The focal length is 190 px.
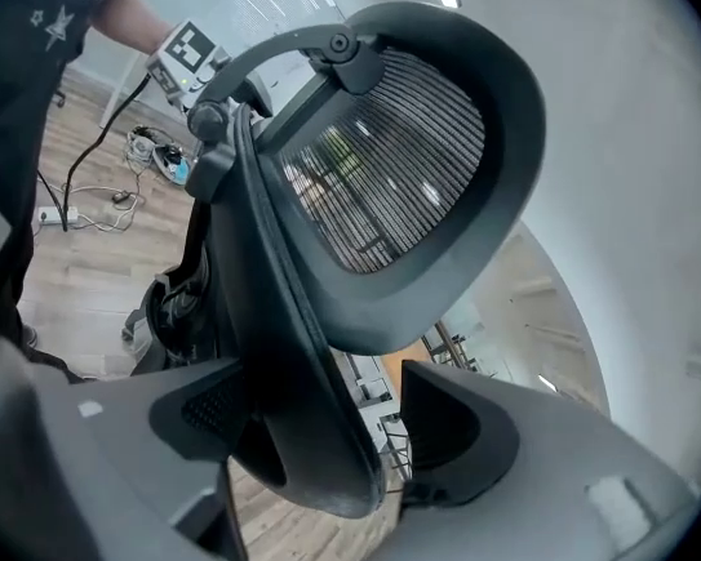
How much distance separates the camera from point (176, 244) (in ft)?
3.15

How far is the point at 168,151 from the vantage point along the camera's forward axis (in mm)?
961

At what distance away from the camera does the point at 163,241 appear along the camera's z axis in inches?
34.65

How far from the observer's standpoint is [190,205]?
45.49 inches

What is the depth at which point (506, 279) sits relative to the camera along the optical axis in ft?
13.87

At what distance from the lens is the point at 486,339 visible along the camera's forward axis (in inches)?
184.07

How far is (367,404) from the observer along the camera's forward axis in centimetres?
90.7

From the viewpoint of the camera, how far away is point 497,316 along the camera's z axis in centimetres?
445.5

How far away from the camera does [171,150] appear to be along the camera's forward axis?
3.207ft
